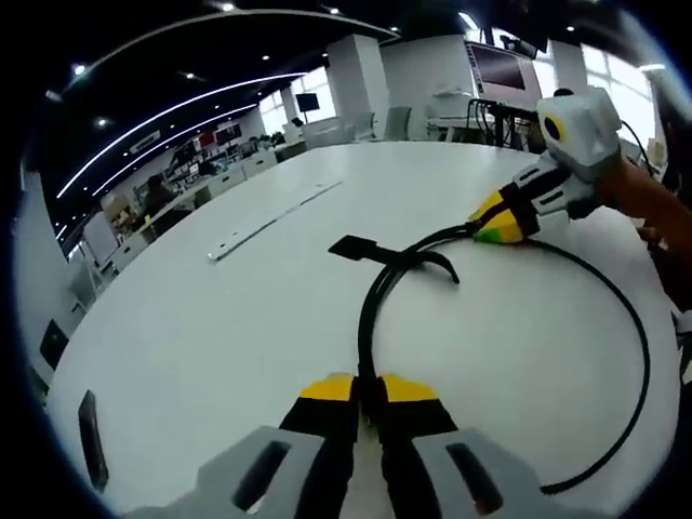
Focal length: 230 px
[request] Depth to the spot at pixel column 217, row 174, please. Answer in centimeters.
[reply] 178.8 cm.
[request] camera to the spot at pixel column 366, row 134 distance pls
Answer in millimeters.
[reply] 2971 mm.
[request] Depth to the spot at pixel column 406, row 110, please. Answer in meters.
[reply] 1.856 m.
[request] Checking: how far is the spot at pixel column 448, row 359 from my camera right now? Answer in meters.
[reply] 0.128 m.
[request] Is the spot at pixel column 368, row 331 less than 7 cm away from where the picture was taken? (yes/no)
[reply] No.
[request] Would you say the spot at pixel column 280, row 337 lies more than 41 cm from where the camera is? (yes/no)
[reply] No.
